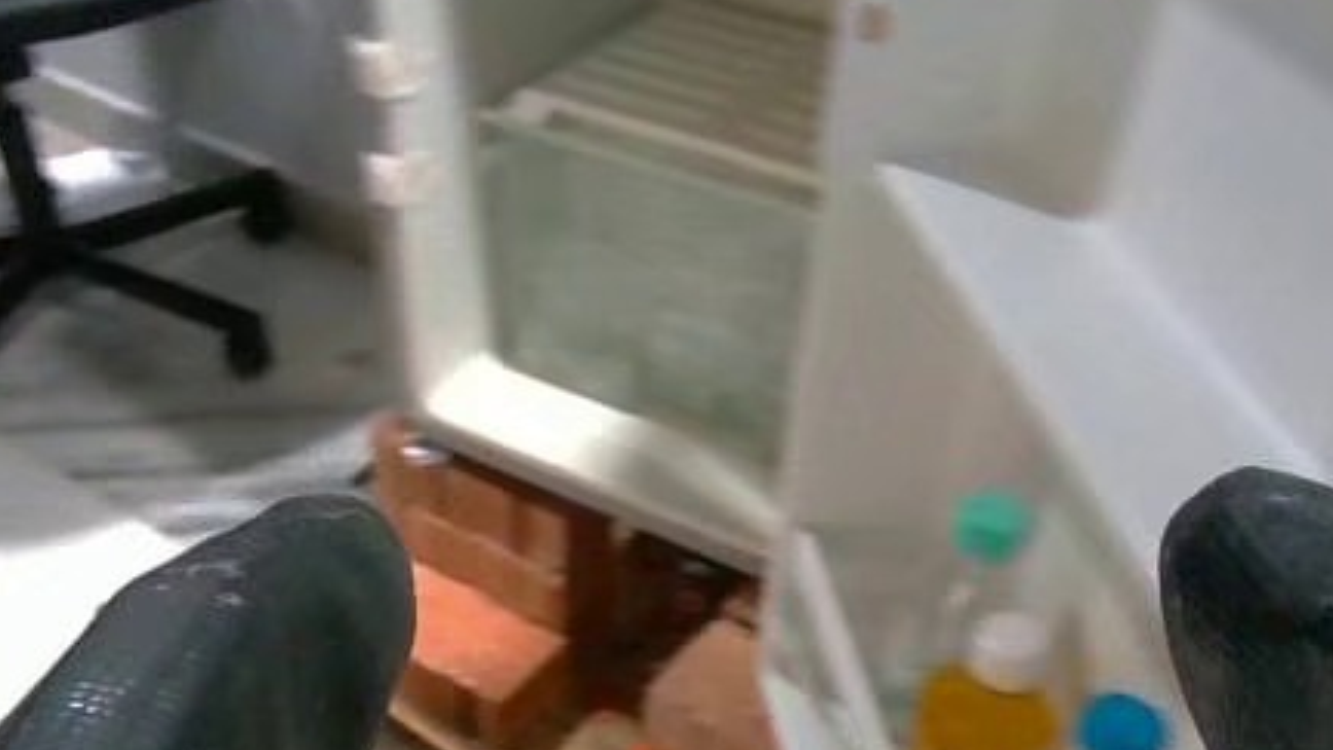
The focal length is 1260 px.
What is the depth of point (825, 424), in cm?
62.2
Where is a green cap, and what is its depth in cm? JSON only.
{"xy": [992, 520], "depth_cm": 52.8}
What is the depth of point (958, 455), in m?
0.567
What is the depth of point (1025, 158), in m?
0.503
